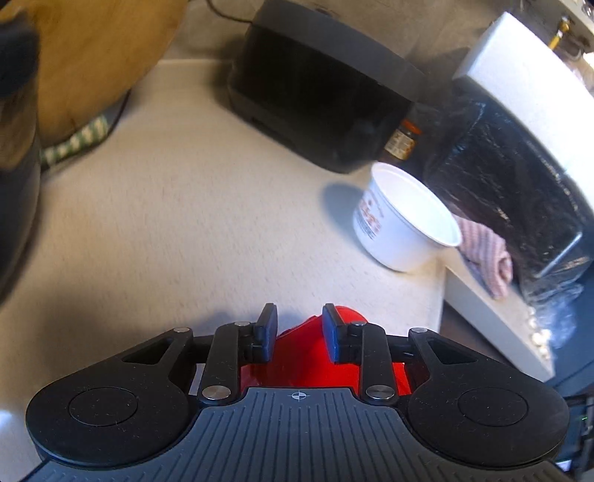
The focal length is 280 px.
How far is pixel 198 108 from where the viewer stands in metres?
0.411

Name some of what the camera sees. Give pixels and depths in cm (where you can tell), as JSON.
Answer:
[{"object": "pink cloth", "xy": [486, 256], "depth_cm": 41.2}, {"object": "pale counter", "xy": [185, 207], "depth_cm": 25.8}, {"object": "black appliance", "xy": [319, 96], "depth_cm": 36.1}, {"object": "white paper cup", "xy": [404, 219], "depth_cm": 27.0}, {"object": "red plastic dustpan", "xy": [297, 356]}, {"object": "brown jar", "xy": [402, 140], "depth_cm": 53.7}]

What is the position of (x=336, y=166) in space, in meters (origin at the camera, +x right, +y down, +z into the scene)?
(0.063, -0.125, 0.434)

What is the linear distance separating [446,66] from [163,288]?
89.0 centimetres

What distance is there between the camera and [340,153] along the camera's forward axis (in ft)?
1.364

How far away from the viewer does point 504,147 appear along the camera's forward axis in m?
0.385

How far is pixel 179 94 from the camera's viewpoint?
1.390ft

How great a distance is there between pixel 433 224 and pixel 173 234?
1.067ft

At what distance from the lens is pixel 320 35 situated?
12.05 inches

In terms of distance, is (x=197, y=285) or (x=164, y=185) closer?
(x=197, y=285)

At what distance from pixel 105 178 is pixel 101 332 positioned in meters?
0.167

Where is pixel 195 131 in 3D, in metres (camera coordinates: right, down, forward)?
(-0.146, -0.163, 0.360)

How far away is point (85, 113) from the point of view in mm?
212

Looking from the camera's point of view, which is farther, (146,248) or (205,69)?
(205,69)

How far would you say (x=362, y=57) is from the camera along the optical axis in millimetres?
307

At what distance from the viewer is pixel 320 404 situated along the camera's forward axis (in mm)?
57

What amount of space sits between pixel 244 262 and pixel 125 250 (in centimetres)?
10.6
